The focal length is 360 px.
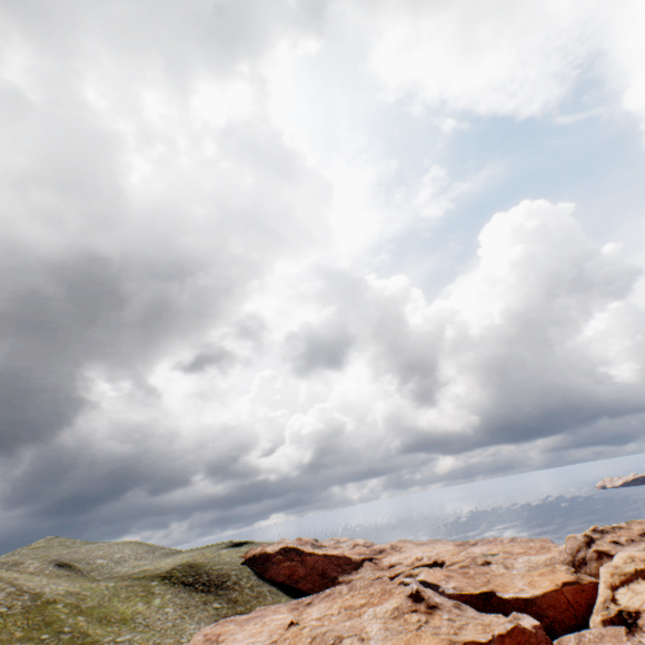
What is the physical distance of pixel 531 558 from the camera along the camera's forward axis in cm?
7537

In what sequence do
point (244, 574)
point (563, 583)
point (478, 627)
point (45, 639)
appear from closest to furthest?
point (478, 627), point (45, 639), point (563, 583), point (244, 574)

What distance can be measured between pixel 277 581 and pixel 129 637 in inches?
1192

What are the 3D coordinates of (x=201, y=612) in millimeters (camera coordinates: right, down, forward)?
(-19534, 47712, 58720)

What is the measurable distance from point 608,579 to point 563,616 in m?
8.67

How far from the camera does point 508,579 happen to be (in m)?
60.2

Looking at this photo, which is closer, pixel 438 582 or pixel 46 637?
pixel 46 637

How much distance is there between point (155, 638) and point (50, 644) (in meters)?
12.7

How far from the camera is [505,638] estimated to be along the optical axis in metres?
39.2

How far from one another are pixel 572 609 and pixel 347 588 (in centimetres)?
3386

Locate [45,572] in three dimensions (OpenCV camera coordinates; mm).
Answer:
(-59244, 54078, 77787)

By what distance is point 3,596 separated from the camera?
57.0 meters

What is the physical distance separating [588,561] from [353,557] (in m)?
45.4

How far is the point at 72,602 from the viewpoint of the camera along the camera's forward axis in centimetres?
5852

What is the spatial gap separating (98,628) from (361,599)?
38.9 metres

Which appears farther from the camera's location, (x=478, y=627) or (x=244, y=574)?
(x=244, y=574)

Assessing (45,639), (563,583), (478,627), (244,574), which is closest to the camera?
(478,627)

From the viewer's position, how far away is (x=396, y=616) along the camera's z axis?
5005 centimetres

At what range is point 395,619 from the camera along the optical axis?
49525 mm

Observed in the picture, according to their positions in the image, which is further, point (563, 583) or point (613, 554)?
point (613, 554)

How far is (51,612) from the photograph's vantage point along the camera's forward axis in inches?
2162

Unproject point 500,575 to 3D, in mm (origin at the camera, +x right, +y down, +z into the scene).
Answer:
(31815, 45365, 62681)

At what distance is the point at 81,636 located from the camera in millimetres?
49732
